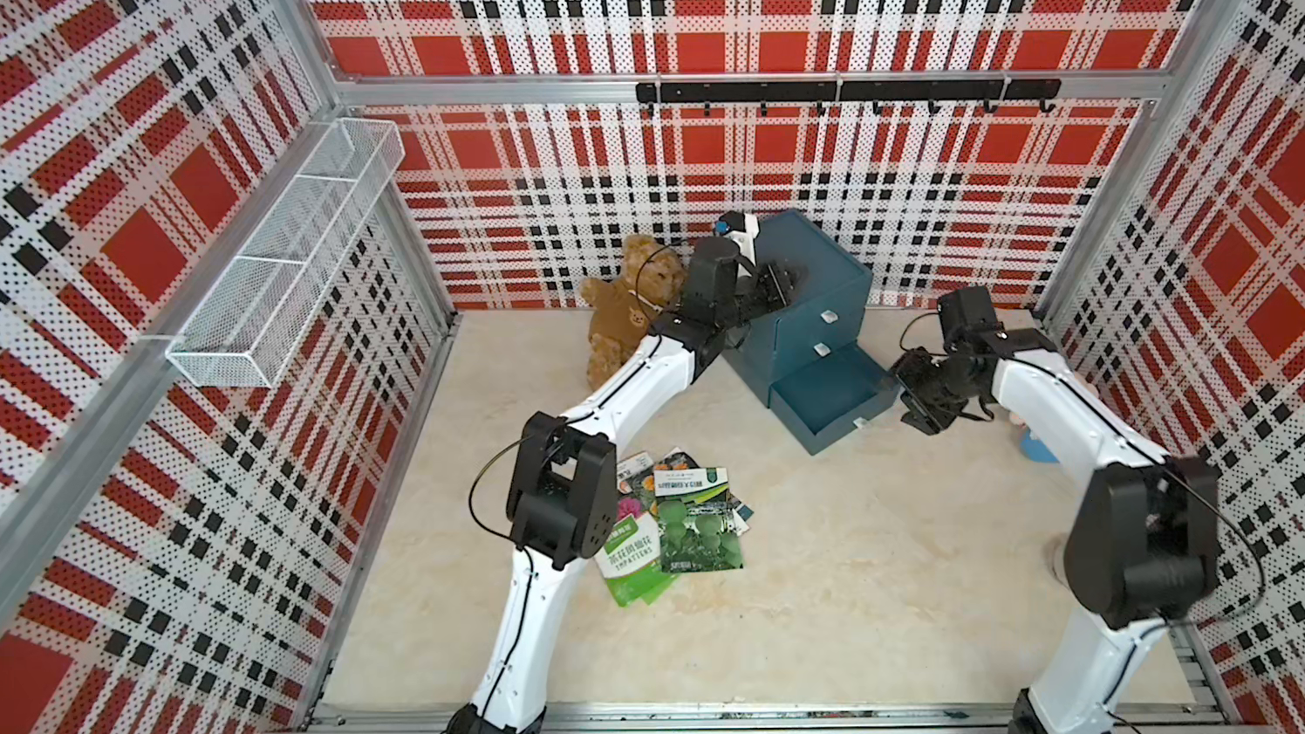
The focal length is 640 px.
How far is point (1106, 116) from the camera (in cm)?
97.4
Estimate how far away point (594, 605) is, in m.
0.884
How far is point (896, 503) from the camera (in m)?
0.979
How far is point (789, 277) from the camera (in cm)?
93.7
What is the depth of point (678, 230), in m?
1.163
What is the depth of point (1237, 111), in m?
0.833
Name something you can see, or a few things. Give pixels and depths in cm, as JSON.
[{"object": "black hook rail", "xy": [1046, 92], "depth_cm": 90.9}]
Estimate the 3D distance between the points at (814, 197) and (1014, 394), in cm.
57.9
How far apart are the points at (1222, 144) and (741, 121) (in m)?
0.658
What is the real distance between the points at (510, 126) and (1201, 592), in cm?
101.2
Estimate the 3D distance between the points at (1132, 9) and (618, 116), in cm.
72.2
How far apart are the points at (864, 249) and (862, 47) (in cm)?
38.3
